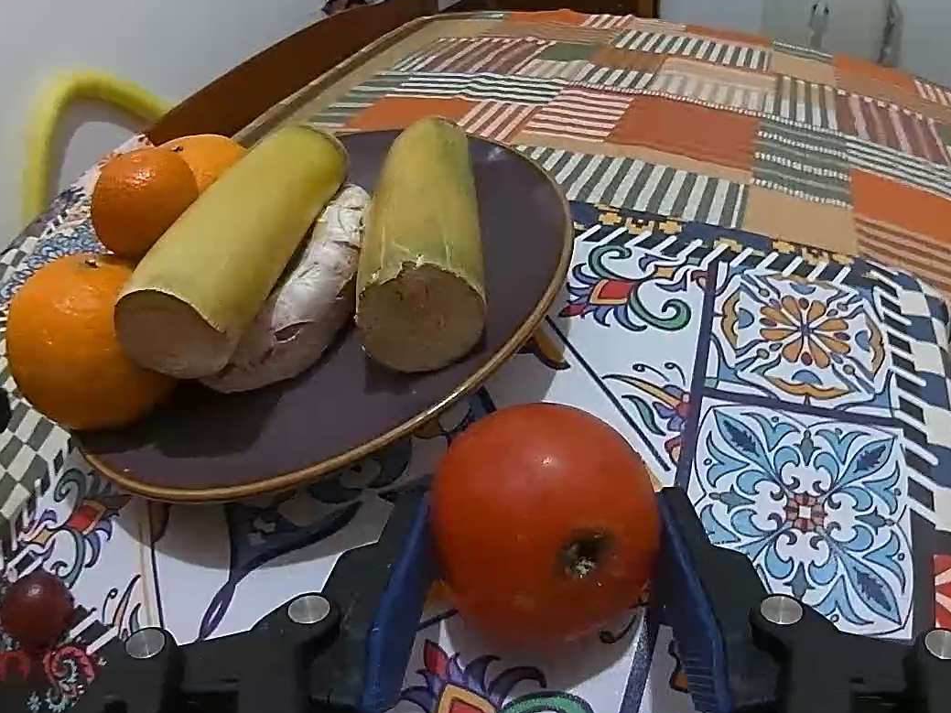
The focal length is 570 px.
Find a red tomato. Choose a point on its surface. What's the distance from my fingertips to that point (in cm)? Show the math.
Where the fingertips would meet: pixel (543, 523), depth ≈ 12.9 cm
Red tomato: pixel (543, 508), depth ≈ 9.6 cm
Ahead = object depth − fingertip depth = 9.6 − 12.9 = -3.3 cm
Right of the fingertips ≈ 0.0 cm
Down from the fingertips ≈ -1.2 cm
Distance = √(ahead² + right² + down²) = √((-3.3)² + 0.0² + (-1.2)²) = 3.5 cm
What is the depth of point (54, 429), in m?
0.165
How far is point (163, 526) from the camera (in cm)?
13.7
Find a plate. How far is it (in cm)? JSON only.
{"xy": [207, 446], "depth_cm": 13.9}
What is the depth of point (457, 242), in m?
0.144
